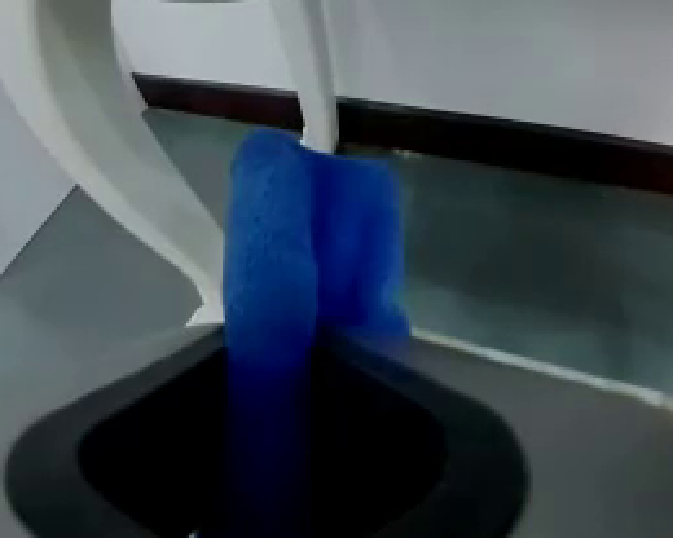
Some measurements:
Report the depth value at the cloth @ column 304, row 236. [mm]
107 mm or so.
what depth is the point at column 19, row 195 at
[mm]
638 mm, roughly.
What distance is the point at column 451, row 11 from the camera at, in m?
Approximately 0.458 m.
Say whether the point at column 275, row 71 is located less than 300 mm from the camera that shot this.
No
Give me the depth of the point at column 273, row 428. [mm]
Somewhere near 105 mm.
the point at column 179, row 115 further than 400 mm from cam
Yes
